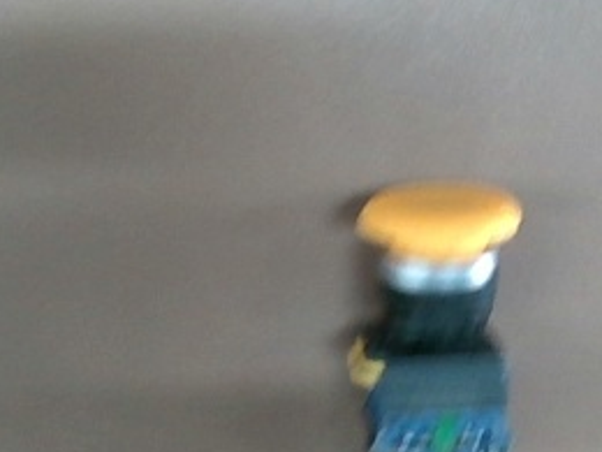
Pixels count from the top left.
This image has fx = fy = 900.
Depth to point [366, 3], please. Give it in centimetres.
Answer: 22.0
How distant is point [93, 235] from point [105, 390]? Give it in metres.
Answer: 0.042
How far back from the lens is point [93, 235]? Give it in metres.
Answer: 0.230
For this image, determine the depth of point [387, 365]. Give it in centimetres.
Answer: 21.8
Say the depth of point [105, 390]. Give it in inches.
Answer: 9.4
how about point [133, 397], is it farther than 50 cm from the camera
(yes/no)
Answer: no
